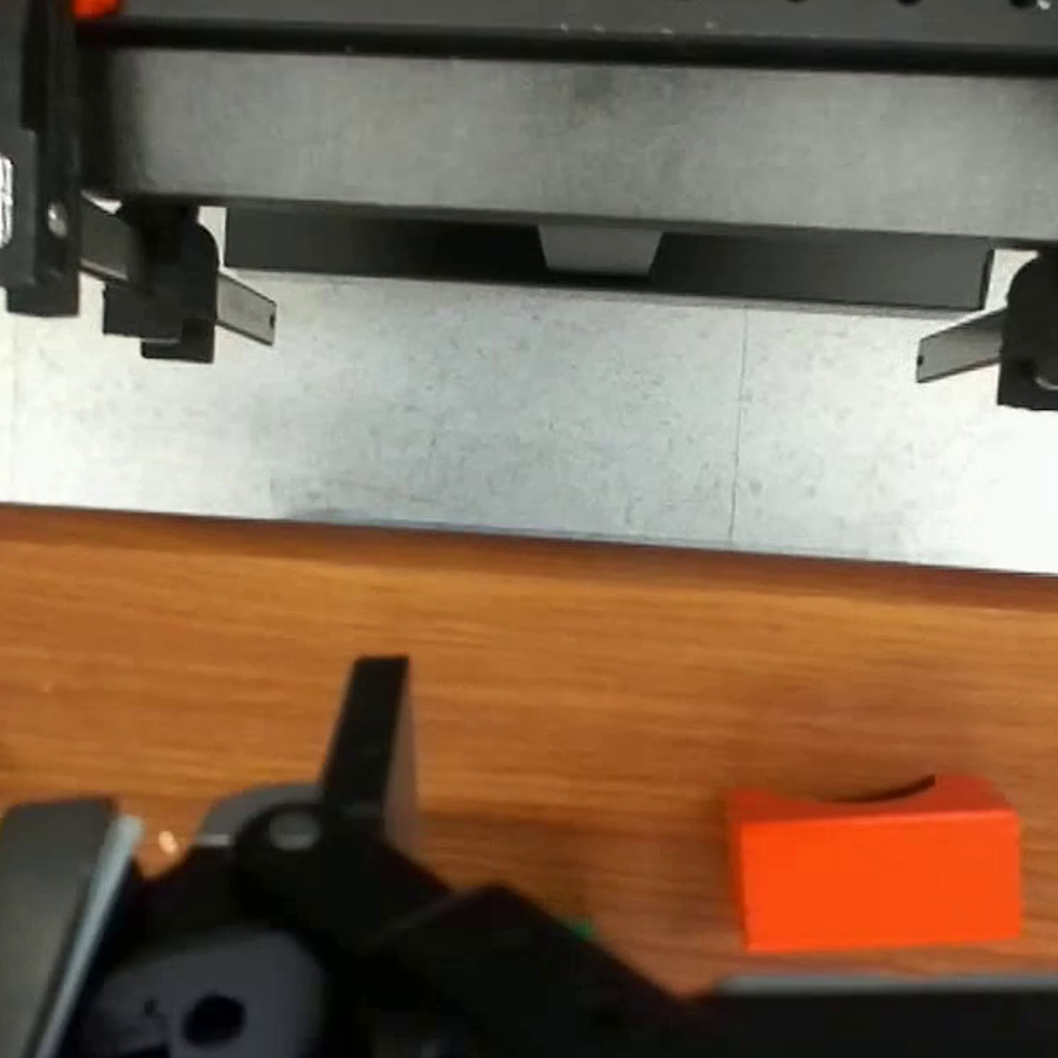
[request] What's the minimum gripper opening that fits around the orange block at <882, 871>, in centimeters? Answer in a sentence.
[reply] The orange block at <882, 871> is roughly 3.4 centimeters across.
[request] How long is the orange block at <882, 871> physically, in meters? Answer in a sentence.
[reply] Measured along its longest side, the orange block at <882, 871> is about 0.065 meters.
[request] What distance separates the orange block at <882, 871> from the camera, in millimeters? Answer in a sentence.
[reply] Seen from the camera, the orange block at <882, 871> lies at a depth of 292 millimeters.
